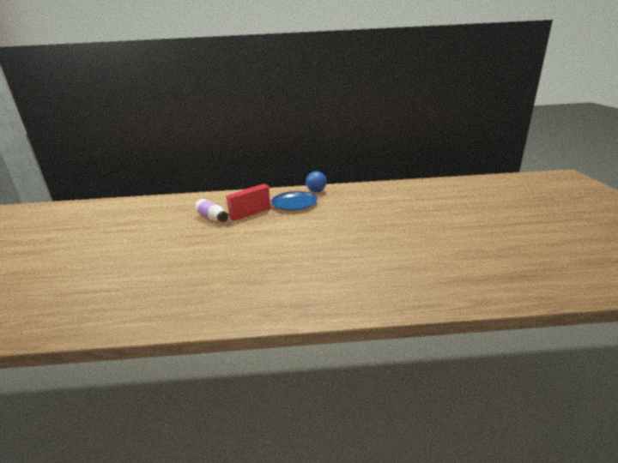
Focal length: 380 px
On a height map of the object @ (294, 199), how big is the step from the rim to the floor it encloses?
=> 1.1 cm.
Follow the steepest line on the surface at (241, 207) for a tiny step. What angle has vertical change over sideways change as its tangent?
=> 90°.
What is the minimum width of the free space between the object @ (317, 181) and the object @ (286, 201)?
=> 1.3 cm.
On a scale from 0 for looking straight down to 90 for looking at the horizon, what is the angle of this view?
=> 63°.
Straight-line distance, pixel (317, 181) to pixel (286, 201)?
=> 11.8 cm.
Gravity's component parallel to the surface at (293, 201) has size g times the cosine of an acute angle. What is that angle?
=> 90°.
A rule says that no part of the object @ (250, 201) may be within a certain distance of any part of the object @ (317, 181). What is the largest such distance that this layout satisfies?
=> 15.0 cm.
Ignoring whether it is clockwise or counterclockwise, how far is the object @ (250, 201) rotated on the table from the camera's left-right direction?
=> 37°.
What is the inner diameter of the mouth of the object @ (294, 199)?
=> 13.8 cm.
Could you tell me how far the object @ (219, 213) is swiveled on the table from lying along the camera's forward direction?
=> 45°.
